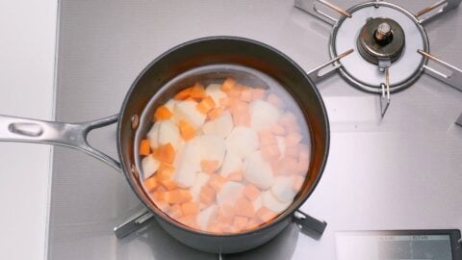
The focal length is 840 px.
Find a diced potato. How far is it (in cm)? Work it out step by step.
Location: (187, 165)
Edges: (182, 187), (192, 140)
Size in pixels = sqrt((192 - 182)^2 + (187 - 140)^2) = 48 px
Real size ≈ 4.4 cm
Depth = focal length * real size / size in pixels = 840 * 4.4 / 48 = 77.0 cm
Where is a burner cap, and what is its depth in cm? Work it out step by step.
Location: (380, 40)
Edges: (358, 49), (403, 32)
Size in pixels = sqrt((403 - 358)^2 + (49 - 32)^2) = 48 px
Real size ≈ 4.8 cm
Depth = focal length * real size / size in pixels = 840 * 4.8 / 48 = 84.0 cm
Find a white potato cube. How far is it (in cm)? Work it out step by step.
Location: (258, 170)
Edges: (249, 155), (268, 188)
Size in pixels = sqrt((268 - 249)^2 + (188 - 155)^2) = 38 px
Real size ≈ 3.4 cm
Depth = focal length * real size / size in pixels = 840 * 3.4 / 38 = 75.2 cm
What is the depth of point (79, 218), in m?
0.821
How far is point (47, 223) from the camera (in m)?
0.821
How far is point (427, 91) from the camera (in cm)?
85.2
